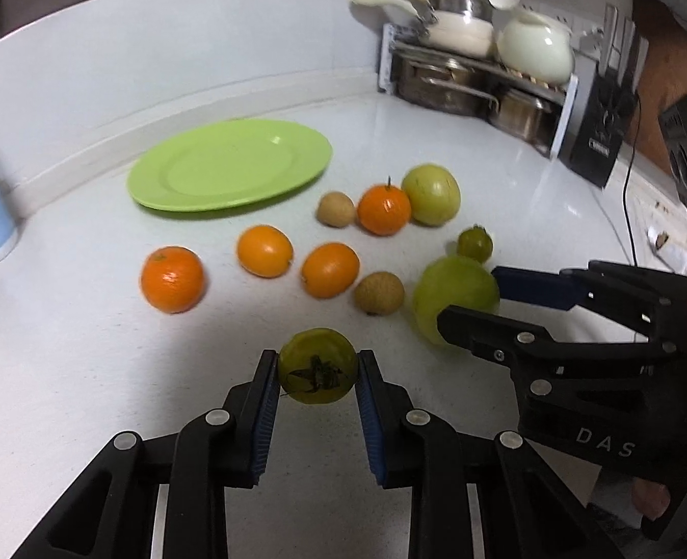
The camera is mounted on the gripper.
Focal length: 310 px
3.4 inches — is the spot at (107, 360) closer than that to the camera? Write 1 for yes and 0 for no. 0
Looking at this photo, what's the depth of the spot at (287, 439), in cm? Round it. It's about 13 centimeters away.
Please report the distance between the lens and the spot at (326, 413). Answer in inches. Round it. 6 inches from the camera.
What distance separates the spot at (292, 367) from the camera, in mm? Estimated at 102 millimeters.
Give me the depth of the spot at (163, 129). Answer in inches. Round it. I'd estimate 14 inches.
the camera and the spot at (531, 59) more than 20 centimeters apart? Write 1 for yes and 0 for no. 1
